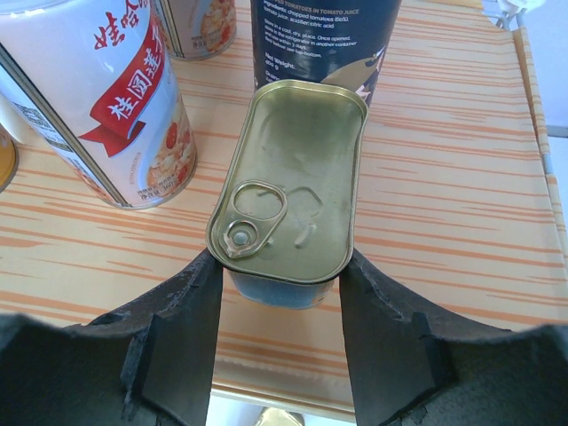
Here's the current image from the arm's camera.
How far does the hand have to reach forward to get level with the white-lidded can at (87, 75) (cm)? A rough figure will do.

The white-lidded can at (87, 75): 3 centimetres.

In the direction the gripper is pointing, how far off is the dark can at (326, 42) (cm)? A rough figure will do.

About 6 centimetres along the axis.

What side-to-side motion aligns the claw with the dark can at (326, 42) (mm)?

18 millimetres to the right.

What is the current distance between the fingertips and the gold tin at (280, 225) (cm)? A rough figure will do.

2 centimetres.

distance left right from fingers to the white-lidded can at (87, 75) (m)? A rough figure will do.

Roughly 0.06 metres to the left for the white-lidded can at (87, 75).

